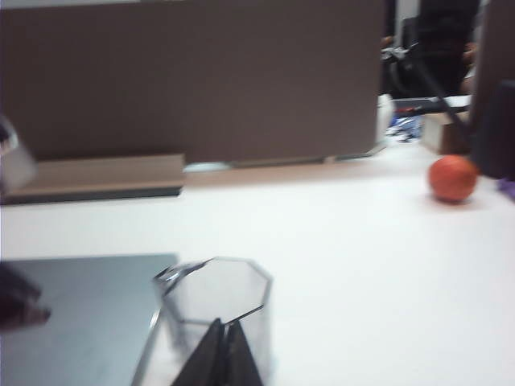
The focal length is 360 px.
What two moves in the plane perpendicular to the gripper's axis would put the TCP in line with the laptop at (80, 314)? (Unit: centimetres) You'd move 17.9 cm to the left and 21.9 cm down.
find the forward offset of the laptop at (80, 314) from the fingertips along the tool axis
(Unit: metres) Around 0.186 m to go.
